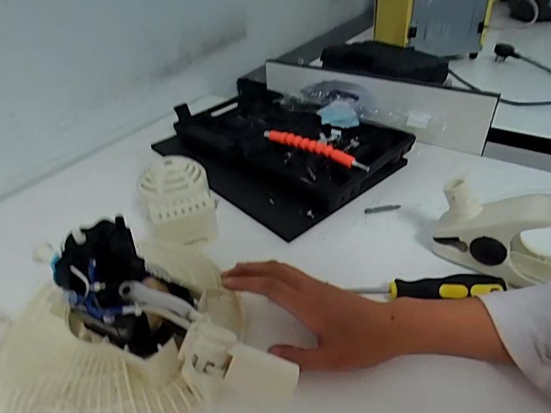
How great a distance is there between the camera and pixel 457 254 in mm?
424

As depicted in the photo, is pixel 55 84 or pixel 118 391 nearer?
pixel 118 391

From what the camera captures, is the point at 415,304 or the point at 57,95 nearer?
the point at 415,304

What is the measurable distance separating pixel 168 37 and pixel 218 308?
0.60 metres

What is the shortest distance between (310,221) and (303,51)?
79.9cm

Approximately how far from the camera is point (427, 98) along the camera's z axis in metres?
0.58

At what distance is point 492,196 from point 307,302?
1.329ft

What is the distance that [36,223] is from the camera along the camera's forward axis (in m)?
0.62

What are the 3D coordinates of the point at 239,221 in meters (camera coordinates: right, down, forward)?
(-0.046, 0.019, 0.507)

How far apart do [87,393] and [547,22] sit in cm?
140.4

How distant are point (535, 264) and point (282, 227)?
27.3 cm

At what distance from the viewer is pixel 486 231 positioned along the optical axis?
388mm

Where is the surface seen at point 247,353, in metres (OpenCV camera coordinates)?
(-0.020, 0.102, 0.278)

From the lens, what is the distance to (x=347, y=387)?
1.030 feet

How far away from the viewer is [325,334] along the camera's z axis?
1.066ft

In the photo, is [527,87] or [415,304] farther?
[527,87]

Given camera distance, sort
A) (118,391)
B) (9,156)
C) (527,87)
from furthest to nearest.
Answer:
(527,87)
(9,156)
(118,391)

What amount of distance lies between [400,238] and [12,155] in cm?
55.9

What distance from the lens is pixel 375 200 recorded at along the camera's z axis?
525mm

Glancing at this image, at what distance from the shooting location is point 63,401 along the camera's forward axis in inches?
11.26

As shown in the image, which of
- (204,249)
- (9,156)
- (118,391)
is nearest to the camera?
(118,391)

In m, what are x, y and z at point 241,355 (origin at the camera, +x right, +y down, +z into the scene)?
(-0.024, 0.102, 0.274)

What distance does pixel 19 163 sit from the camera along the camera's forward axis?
594mm
